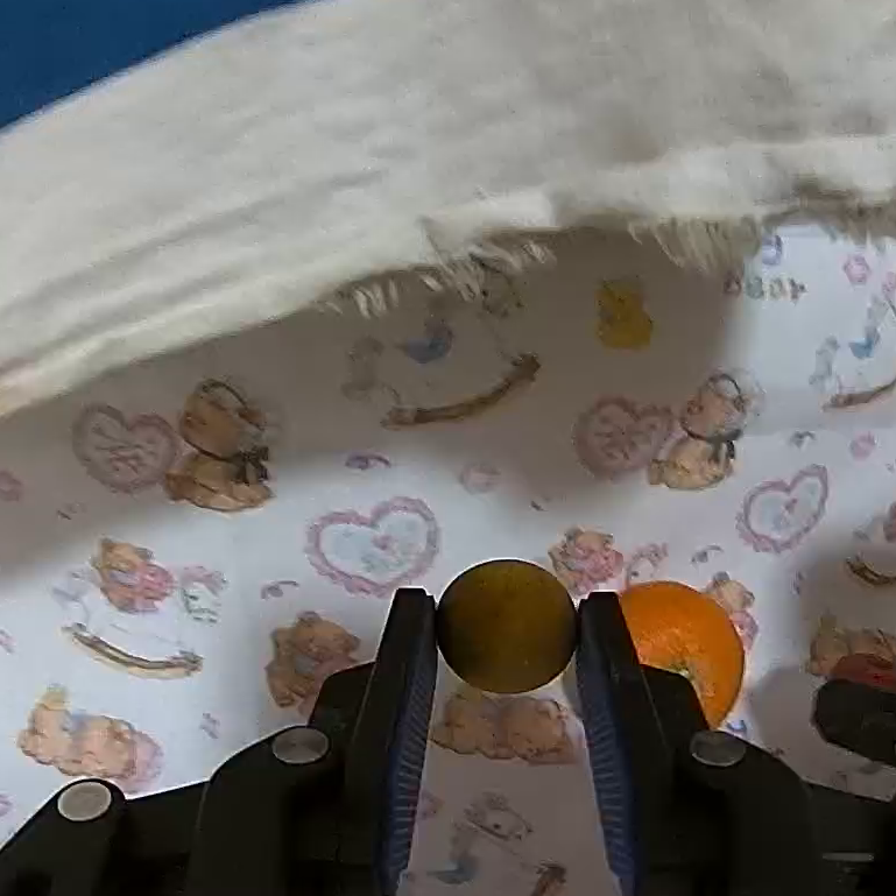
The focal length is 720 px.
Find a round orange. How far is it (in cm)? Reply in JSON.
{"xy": [685, 634], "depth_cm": 18.8}
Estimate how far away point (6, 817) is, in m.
0.150
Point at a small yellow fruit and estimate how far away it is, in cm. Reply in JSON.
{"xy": [503, 618], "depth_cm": 11.2}
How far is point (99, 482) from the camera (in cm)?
16.6
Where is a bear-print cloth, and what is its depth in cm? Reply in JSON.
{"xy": [135, 576], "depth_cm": 17.9}
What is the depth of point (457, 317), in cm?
16.9
